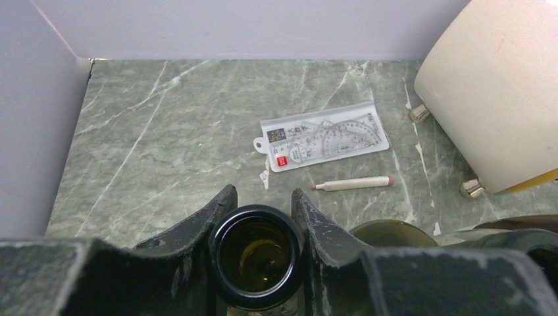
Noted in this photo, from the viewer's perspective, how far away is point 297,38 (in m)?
0.441

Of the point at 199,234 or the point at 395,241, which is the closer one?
the point at 199,234

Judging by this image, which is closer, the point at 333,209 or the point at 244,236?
the point at 244,236

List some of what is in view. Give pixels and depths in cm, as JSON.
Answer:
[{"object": "uncorked dark wine bottle", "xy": [256, 253], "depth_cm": 11.0}]

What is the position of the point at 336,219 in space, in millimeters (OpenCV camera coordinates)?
(76, 78, 371)

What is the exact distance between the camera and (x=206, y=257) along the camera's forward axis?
0.087m

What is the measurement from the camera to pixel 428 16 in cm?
40.7

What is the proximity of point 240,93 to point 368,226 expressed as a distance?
32.4cm

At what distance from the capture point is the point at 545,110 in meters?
0.232

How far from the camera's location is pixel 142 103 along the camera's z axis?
43.1 cm

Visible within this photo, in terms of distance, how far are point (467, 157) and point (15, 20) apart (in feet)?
1.919

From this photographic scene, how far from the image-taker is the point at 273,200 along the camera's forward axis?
14.89 inches

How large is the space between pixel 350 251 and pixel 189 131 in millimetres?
378

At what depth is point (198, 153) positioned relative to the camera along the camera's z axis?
0.402 meters

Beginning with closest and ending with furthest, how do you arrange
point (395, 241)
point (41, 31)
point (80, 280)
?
point (80, 280) < point (395, 241) < point (41, 31)

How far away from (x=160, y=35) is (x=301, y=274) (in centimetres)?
45.2

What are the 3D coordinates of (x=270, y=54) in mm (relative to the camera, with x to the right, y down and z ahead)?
(-12, -174, 467)

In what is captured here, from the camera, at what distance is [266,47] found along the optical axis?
1.492ft
